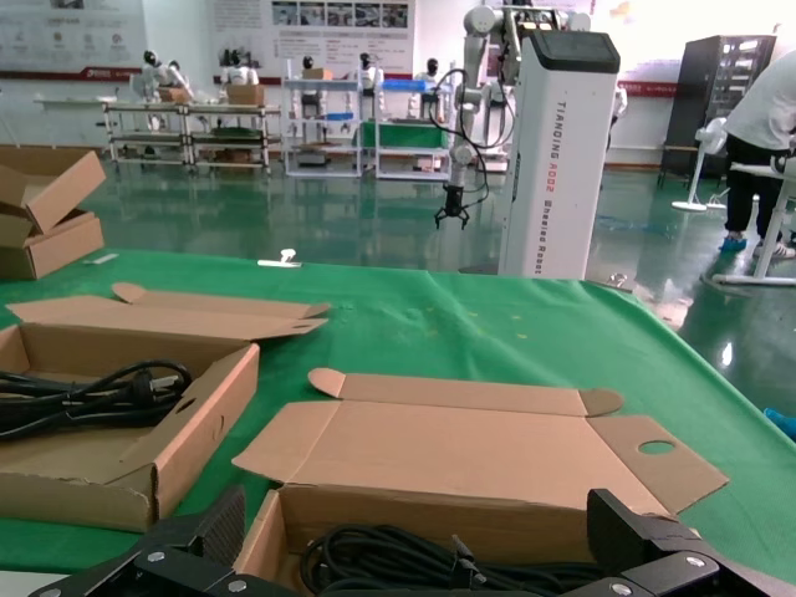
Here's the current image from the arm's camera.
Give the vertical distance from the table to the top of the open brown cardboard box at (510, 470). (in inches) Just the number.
1.8
